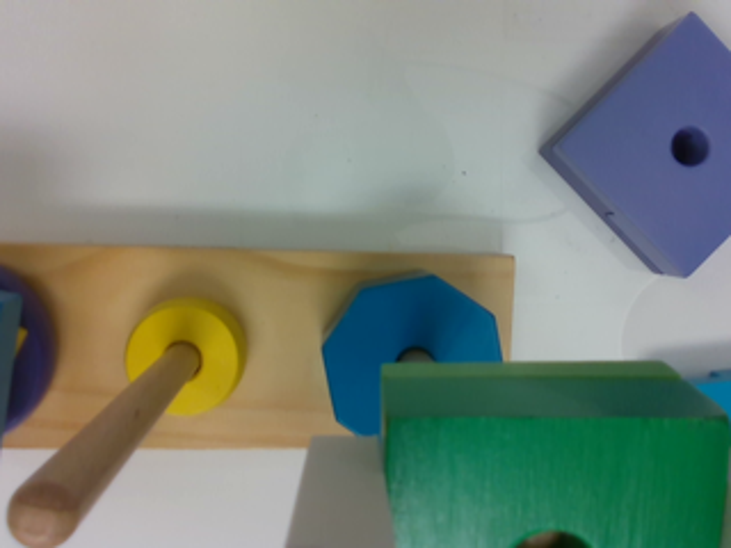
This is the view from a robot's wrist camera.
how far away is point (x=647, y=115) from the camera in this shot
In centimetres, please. 29.5 centimetres
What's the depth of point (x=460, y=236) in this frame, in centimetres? 32.0 centimetres
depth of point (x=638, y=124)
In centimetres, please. 29.5 centimetres
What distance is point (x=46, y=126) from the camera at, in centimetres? 30.5 centimetres
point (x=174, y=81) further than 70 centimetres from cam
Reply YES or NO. NO
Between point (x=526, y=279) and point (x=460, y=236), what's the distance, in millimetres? 37 millimetres
